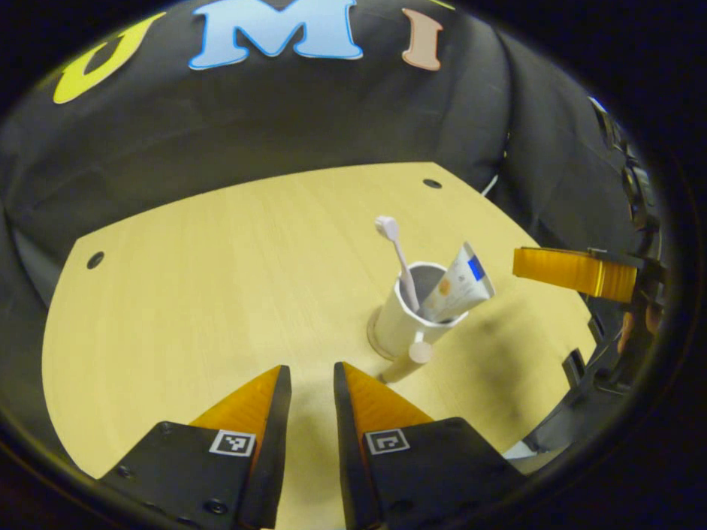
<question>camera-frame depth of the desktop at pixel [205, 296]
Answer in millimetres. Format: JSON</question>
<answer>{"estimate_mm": 317}</answer>
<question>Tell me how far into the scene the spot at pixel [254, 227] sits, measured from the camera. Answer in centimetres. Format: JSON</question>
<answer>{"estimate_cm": 44.0}</answer>
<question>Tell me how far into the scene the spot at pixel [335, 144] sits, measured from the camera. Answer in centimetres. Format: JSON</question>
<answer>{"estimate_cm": 56.6}</answer>
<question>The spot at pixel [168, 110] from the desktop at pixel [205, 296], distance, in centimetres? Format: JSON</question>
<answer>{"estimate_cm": 45.9}</answer>
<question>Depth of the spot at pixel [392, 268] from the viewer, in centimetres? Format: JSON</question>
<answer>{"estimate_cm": 39.4}</answer>
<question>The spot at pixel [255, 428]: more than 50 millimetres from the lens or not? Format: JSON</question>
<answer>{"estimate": true}</answer>
